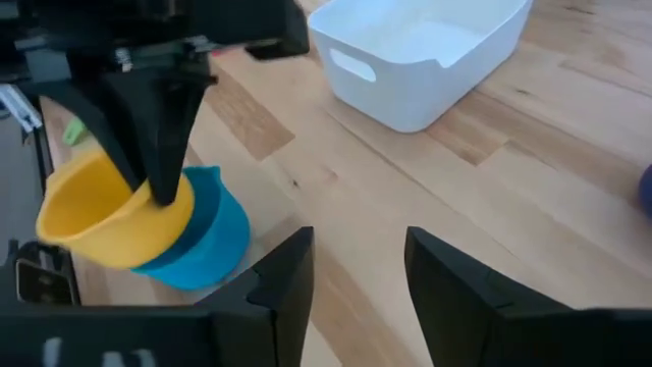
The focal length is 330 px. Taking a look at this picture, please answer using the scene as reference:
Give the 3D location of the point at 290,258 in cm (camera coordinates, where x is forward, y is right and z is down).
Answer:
(7.9, -1.0, 1.7)

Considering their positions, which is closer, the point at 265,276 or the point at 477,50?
the point at 265,276

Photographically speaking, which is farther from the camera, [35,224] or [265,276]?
[35,224]

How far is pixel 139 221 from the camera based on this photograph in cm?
17.5

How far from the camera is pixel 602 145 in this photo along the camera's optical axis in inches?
10.59

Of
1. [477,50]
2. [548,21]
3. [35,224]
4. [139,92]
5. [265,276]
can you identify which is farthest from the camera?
[548,21]

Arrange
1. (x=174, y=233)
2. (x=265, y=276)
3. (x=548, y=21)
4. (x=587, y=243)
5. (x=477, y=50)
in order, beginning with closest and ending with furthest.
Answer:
(x=265, y=276) < (x=174, y=233) < (x=587, y=243) < (x=477, y=50) < (x=548, y=21)

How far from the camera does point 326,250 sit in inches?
10.10

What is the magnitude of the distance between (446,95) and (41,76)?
0.278 meters

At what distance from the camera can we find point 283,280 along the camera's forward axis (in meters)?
0.067

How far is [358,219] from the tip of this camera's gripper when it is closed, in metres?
0.160

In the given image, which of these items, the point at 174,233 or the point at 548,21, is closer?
the point at 174,233

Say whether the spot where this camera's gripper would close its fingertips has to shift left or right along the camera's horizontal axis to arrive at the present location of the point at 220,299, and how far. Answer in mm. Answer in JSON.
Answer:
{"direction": "left", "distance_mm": 31}

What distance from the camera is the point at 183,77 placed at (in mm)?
165

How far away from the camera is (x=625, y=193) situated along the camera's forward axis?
24.1cm

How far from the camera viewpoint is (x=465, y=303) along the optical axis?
0.066 metres

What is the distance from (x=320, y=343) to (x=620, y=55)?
1.314 ft

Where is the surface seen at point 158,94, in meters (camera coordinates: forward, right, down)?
(0.159, -0.084, -0.045)

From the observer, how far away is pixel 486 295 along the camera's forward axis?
0.062 meters

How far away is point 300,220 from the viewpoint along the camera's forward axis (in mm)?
277

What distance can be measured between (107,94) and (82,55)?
0.065 feet

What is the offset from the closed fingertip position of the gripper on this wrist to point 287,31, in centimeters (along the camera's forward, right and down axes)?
(2.8, -2.9, -8.4)

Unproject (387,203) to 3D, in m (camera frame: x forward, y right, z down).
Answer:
(0.272, 0.048, 0.014)

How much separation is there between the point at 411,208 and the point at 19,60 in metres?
0.257

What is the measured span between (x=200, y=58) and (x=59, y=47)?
0.061 meters

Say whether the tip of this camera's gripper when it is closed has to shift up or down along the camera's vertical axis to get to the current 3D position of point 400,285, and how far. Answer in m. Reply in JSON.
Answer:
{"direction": "down", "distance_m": 0.051}

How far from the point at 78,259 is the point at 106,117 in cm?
20.0
